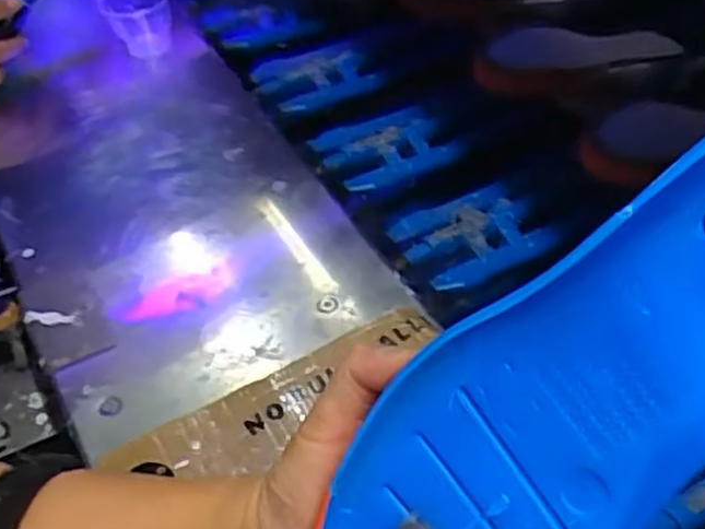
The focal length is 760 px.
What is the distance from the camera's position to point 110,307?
566 millimetres

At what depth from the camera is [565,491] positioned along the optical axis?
0.229m

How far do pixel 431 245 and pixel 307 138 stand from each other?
0.184m

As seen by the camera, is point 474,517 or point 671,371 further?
point 474,517

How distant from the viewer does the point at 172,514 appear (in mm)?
294

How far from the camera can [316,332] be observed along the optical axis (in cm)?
52.6

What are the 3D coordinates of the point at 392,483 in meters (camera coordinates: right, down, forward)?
(0.014, 0.076, 0.258)

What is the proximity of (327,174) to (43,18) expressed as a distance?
1.074 ft

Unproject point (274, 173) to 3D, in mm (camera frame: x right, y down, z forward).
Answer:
(-61, -74, 646)

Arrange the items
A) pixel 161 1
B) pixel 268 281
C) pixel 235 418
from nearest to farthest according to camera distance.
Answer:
pixel 235 418 → pixel 268 281 → pixel 161 1

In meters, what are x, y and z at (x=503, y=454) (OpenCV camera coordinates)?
(0.050, 0.062, 0.240)

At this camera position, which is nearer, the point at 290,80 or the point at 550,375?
the point at 550,375

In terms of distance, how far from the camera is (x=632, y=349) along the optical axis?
21.6cm

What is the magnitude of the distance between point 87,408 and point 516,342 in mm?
353

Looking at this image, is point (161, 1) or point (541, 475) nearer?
point (541, 475)

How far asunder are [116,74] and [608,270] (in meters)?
0.644

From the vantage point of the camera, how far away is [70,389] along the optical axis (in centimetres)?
51.9

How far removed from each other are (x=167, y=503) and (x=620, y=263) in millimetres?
195

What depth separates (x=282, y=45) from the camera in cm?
86.2

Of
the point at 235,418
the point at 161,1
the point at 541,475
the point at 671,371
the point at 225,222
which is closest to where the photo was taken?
the point at 671,371

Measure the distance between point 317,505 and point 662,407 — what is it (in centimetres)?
12.7

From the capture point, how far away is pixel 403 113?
74.7 cm

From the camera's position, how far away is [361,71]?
2.657 feet
